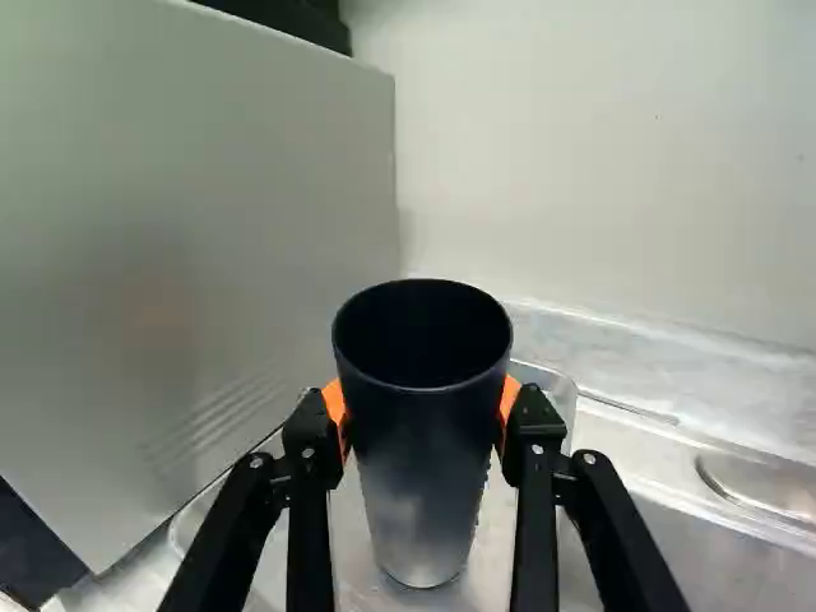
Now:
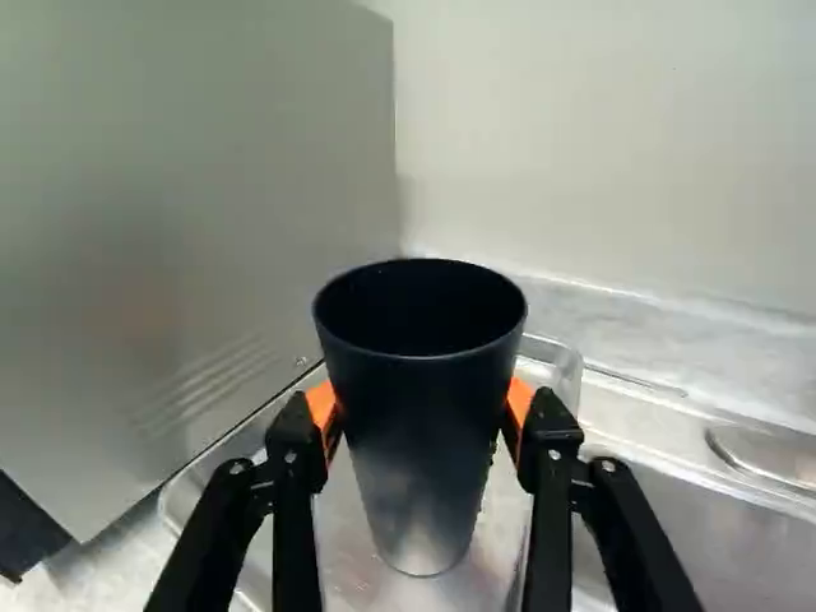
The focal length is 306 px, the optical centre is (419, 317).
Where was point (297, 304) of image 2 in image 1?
[303, 337]
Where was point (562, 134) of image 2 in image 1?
[553, 175]
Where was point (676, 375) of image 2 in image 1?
[667, 403]
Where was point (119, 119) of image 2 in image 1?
[148, 184]
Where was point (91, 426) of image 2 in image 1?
[110, 462]
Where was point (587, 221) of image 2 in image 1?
[578, 254]
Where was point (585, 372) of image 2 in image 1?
[579, 400]
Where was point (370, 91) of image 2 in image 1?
[373, 139]
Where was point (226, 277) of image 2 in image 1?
[238, 317]
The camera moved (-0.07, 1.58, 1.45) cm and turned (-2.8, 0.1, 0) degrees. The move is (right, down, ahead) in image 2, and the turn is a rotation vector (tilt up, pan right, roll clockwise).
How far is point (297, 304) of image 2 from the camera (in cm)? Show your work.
Match in image 1: (303, 337)
Lens distortion: small
Corrected for the turn = (303, 337) rotated by (2.8, -0.1, 0) degrees = (303, 322)
Disparity in y = 322 - 304 = 18 px
Pixels from centre = 322 - 317 = 5 px
Depth = (focal length * move down - pixels from centre * move ahead) / disparity = (306 * 1.58 - 5 * 1.45) / 18 = (483.48 - 7.25) / 18 = 476.23 / 18 = 26.5 cm
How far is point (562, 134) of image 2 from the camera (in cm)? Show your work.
Match in image 1: (553, 175)
Lens distortion: small
Corrected for the turn = (553, 175) rotated by (2.8, -0.1, 0) degrees = (556, 157)
Disparity in y = 157 - 134 = 23 px
Pixels from centre = 157 - 317 = -160 px
Depth = (focal length * move down - pixels from centre * move ahead) / disparity = (306 * 1.58 - (-160) * 1.45) / 23 = (483.48 - (-232)) / 23 = 715.48 / 23 = 31.1 cm
